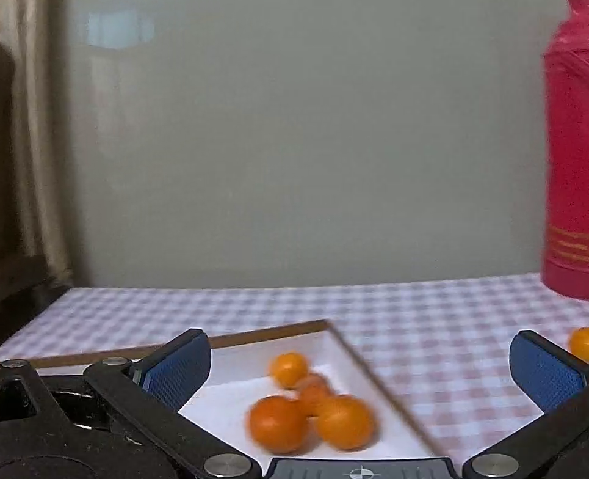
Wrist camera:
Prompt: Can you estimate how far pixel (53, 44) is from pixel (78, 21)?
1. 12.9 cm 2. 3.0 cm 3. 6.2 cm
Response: 3

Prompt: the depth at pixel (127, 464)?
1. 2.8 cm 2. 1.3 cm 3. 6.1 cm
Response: 3

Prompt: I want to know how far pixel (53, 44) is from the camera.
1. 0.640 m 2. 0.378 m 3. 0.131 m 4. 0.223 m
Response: 1

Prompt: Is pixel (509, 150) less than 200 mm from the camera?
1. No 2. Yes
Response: 1

